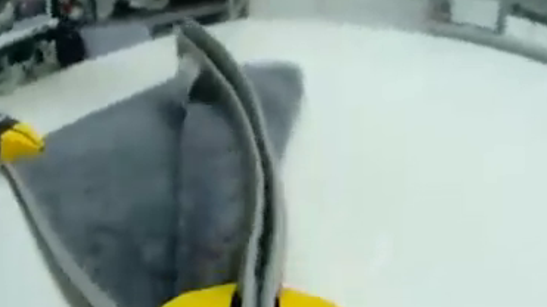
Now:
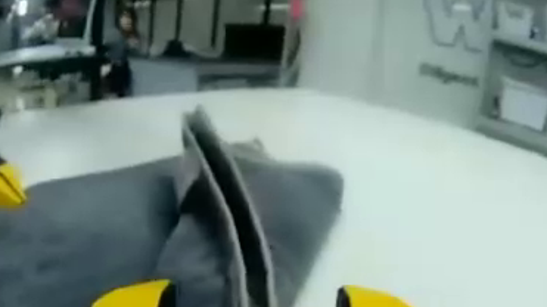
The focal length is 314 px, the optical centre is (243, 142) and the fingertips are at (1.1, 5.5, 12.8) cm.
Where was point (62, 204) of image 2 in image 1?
[78, 139]
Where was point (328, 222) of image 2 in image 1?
[296, 107]
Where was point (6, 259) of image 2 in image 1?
[49, 186]
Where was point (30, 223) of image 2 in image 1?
[56, 160]
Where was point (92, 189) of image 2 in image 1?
[97, 123]
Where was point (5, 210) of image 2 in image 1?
[29, 158]
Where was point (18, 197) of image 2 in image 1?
[37, 145]
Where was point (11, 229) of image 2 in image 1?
[42, 167]
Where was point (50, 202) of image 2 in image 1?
[66, 142]
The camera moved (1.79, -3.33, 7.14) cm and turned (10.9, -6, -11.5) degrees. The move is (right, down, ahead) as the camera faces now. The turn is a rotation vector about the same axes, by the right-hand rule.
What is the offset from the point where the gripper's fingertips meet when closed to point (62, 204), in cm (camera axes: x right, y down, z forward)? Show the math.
Match in image 1: (78, 139)
Lens distortion: too large to triangulate
Depth by eye ≈ 24.6 cm
Right of the camera ≈ -16.4 cm
Down from the camera ≈ 5.6 cm
Offset = (right, down, depth) − fingertips = (-16.4, 5.6, 24.6) − (1.1, 5.5, 12.8) = (-17.5, 0.1, 11.8) cm
Between the fingers? no
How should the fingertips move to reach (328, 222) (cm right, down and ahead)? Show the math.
Match in image 1: (296, 107)
Lens distortion: too large to triangulate
Depth by eye ≈ 27.4 cm
Right of the camera ≈ 7.7 cm
Down from the camera ≈ 7.3 cm
Offset = (right, down, depth) − fingertips = (7.7, 7.3, 27.4) − (1.1, 5.5, 12.8) = (6.6, 1.8, 14.6) cm
Between the fingers? no
